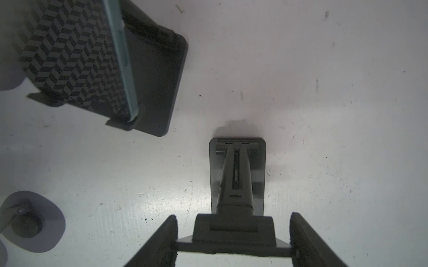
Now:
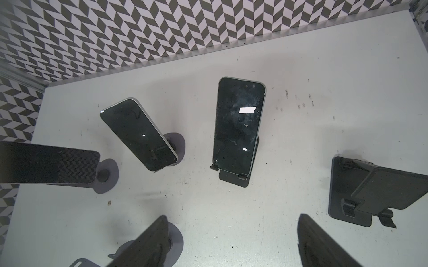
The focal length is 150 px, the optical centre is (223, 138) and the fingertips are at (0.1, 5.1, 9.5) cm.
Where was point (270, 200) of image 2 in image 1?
[201, 157]
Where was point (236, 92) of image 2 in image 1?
out of view
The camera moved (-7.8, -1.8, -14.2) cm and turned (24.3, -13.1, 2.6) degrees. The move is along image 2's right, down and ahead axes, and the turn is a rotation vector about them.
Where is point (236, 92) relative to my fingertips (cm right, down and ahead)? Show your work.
Same point in image 1: out of view, so can't triangulate
Estimated depth ≈ 21.9 cm
Right of the camera ≈ 1.9 cm
Down from the camera ≈ -6.3 cm
Offset = (right, down, depth) − fingertips = (1.9, -6.3, 21.9) − (0.1, 5.1, 9.5) = (1.8, -11.4, 12.4) cm
Would closing now pinch that exact spot? no
